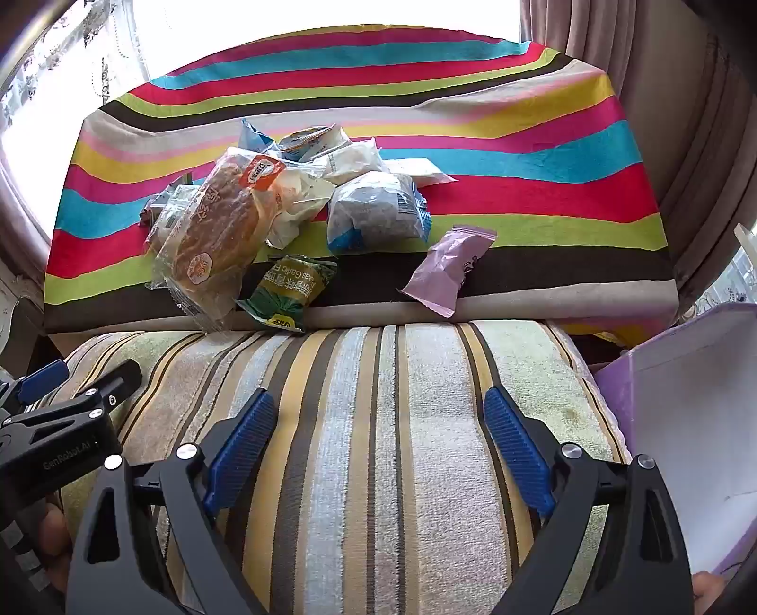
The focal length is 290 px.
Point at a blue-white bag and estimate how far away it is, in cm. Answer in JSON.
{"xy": [373, 213], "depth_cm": 18.8}
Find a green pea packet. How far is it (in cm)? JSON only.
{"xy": [288, 294], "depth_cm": 17.5}
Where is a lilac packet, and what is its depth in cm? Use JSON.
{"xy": [447, 267], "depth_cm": 17.7}
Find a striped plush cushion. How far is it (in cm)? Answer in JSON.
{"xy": [359, 402], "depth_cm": 11.5}
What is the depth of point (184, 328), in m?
0.185
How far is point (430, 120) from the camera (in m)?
0.364
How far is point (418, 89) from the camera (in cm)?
40.7
